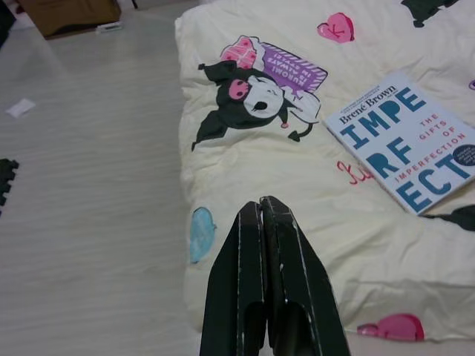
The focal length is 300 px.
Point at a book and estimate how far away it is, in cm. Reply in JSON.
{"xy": [407, 142], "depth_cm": 44.2}
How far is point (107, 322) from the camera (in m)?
0.81
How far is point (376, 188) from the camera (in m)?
0.42
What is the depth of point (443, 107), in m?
0.45
